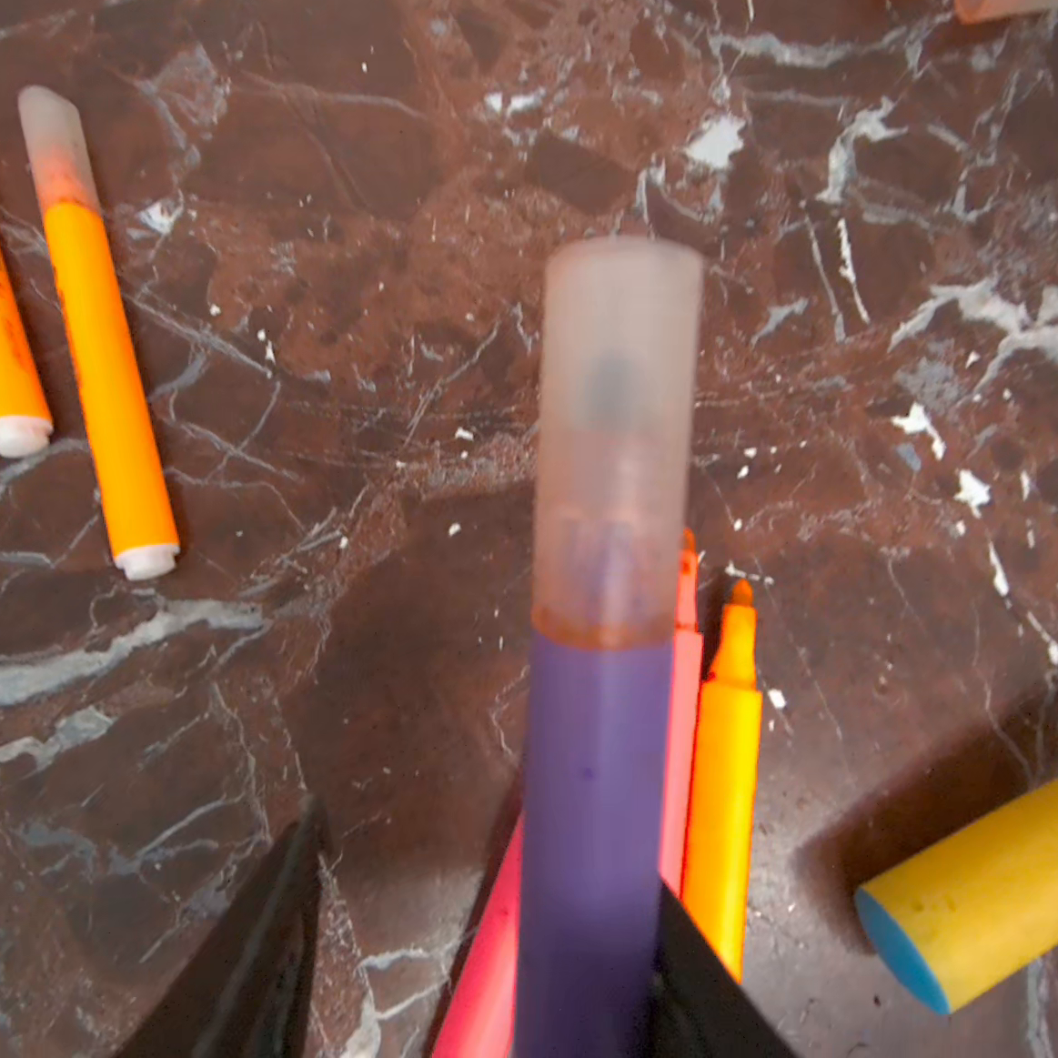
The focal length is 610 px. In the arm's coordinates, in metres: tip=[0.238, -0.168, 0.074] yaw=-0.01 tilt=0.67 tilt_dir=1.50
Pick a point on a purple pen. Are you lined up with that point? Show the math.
Purple pen: at (595, 797)
Going straight down, the gripper lands at: (438, 773)
Gap right in the picture: about 0.013 m
Gap up in the picture: about 0.016 m (measured parallel to the ground, though from here the point appears below the landing spot)
Picture right, in the arm's axes = (cos(yaw), sin(yaw)) = (cos(-0.01), sin(-0.01)) = (1.000, -0.010)
Picture up, in the arm's axes = (-sin(yaw), cos(yaw)) = (0.010, 1.000)
Move = gap right * picture right + gap up * picture up = 0.013 * (1.000, -0.010) + 0.016 * (0.010, 1.000) = (0.013, 0.016) m
Goal = tip + move = (0.238, -0.168) + (0.013, 0.016) = (0.251, -0.152) m
Distance to move = sqrt(0.013^2 + 0.016^2) = 0.021 m
Lined up (within 0.02 m)? 0.021 >= 0.02, so no
